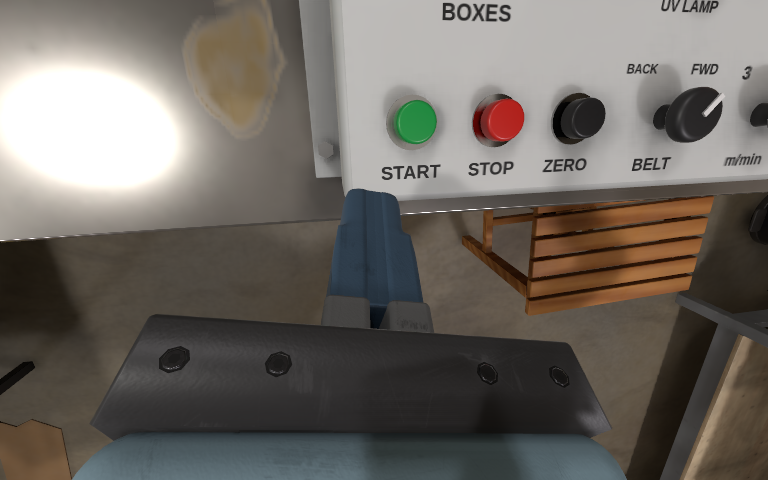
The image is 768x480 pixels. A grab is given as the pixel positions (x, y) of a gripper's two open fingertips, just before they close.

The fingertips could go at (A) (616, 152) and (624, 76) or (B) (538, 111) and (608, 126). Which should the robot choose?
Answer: B

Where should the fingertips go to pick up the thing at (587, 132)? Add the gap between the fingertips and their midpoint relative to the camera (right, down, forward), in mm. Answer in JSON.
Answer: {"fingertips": [[569, 156], [580, 78]], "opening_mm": 44, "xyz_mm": [113, -72, 184]}

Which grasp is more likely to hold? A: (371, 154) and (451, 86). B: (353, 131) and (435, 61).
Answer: A

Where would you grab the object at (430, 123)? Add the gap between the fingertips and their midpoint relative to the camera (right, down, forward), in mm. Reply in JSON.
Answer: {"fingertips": [[406, 79], [415, 163]], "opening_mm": 44, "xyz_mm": [15, -64, 170]}

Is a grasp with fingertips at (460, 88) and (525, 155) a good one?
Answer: Yes

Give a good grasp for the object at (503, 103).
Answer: [[495, 158], [497, 77]]

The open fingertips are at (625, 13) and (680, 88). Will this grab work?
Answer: No

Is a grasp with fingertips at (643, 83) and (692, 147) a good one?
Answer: Yes

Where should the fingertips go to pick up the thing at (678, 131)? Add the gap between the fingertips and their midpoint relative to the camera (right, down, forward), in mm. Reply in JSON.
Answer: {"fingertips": [[659, 160], [680, 69]], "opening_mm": 52, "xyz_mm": [176, -75, 190]}

